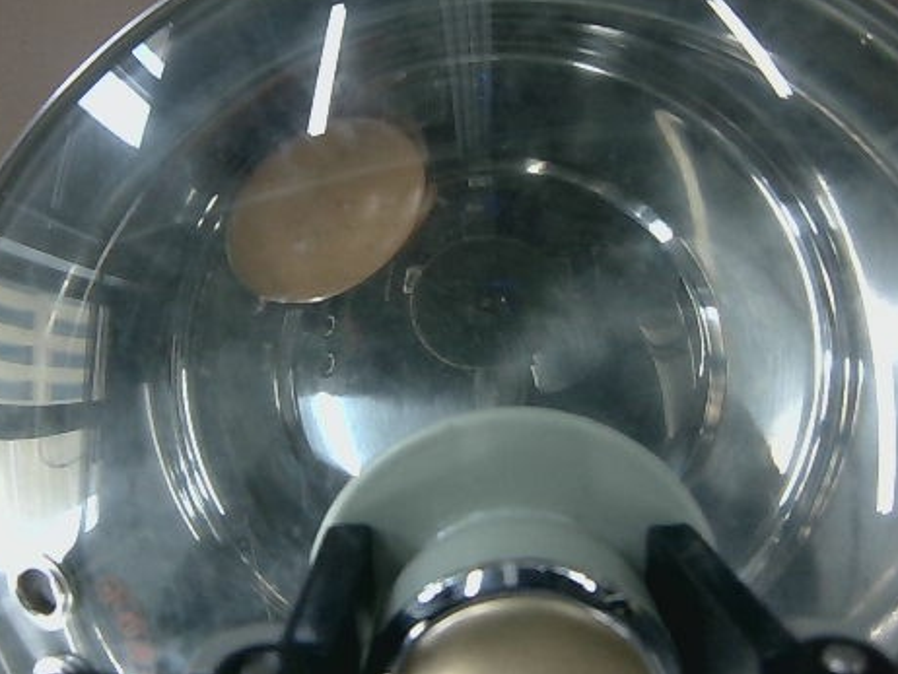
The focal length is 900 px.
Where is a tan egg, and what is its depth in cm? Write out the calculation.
Location: (335, 201)
Opposite edges: (249, 287), (404, 132)
Apparent span = √((404 - 249)² + (287 - 132)²) = 219 px
Actual span ≈ 5.8 cm
Depth = focal length × actual span / apparent span = 900 × 5.8 / 219 = 23.8 cm
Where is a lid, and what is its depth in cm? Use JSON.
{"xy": [551, 162], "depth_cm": 25.7}
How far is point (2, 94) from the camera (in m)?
0.303
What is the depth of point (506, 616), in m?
0.122
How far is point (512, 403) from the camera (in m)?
0.274
